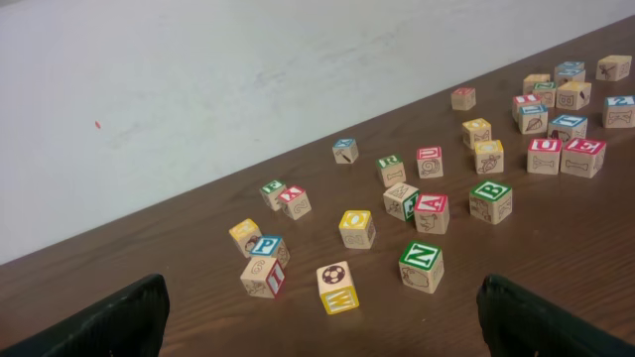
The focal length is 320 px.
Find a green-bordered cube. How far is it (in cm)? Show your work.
Location: (422, 269)
Edges: (414, 288), (429, 244)
Size in the image = sqrt((429 - 414)**2 + (288 - 244)**2) = 46 px
Real size ~ 4.2 cm
Distance = focal length * real size / size in the image = 320 * 4.2 / 46 = 29.2 cm
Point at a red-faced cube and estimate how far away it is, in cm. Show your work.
Location: (582, 153)
Edges: (580, 175), (585, 140)
Size in the image = sqrt((585 - 580)**2 + (175 - 140)**2) = 35 px
Real size ~ 3.9 cm
Distance = focal length * real size / size in the image = 320 * 3.9 / 35 = 35.7 cm
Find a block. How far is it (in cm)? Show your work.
Location: (335, 286)
Edges: (330, 265), (343, 311)
Size in the image = sqrt((343 - 330)**2 + (311 - 265)**2) = 48 px
Real size ~ 4.2 cm
Distance = focal length * real size / size in the image = 320 * 4.2 / 48 = 28.0 cm
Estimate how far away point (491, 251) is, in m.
0.300
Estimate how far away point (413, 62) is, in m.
0.632
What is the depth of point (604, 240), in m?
0.276
